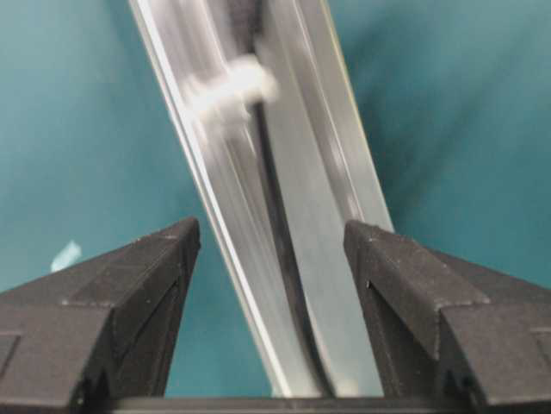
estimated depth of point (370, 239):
5in
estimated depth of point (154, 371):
5in
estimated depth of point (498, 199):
10in
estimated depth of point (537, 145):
10in
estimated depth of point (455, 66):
9in
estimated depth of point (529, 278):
10in
